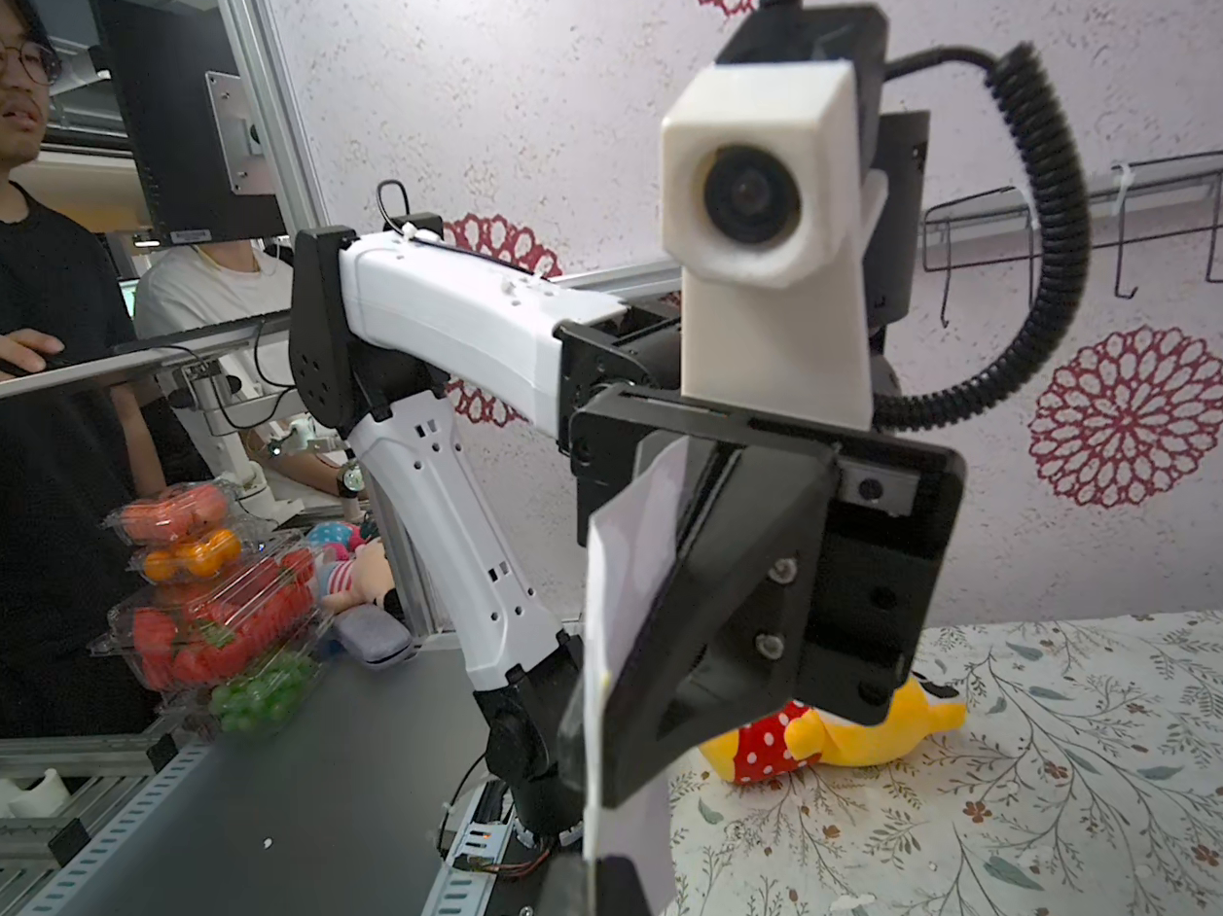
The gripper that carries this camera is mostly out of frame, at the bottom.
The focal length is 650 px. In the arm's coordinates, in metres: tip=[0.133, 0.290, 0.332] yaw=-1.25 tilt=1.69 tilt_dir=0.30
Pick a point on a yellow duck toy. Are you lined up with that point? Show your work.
Yellow duck toy: at (799, 738)
Going straight down, the gripper lands at: (598, 898)
Gap right in the picture ≈ 0.116 m
Gap up in the picture ≈ 0.345 m
Picture right, in the arm's axes = (cos(yaw), sin(yaw)) = (cos(-1.25), sin(-1.25)) = (0.315, -0.949)
Picture up, in the arm's axes = (-sin(yaw), cos(yaw)) = (0.949, 0.315)
Move = gap right * picture right + gap up * picture up = 0.116 * (0.315, -0.949) + 0.345 * (0.949, 0.315) = (0.364, -0.001) m
New position = tip + move = (0.133, 0.290) + (0.364, -0.001) = (0.497, 0.289) m
Distance to move = sqrt(0.364^2 + (-0.001)^2) = 0.364 m
Lined up (within 0.02 m)? 0.364 >= 0.02, so no
